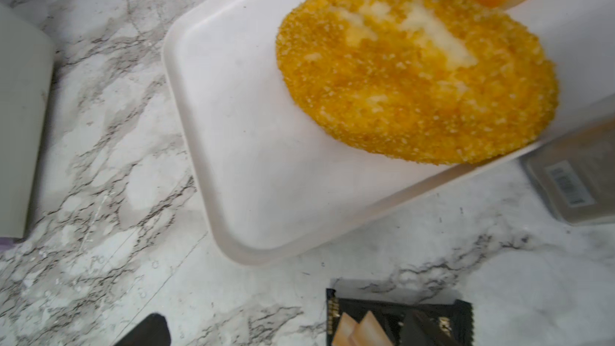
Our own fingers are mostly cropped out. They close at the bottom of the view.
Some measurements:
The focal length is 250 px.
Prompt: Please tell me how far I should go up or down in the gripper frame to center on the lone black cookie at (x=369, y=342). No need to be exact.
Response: down 2 inches

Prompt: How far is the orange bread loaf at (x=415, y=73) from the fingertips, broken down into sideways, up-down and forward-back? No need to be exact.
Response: right 2 inches, up 3 inches and forward 3 inches

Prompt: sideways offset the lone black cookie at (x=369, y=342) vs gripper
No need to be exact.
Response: right 2 inches

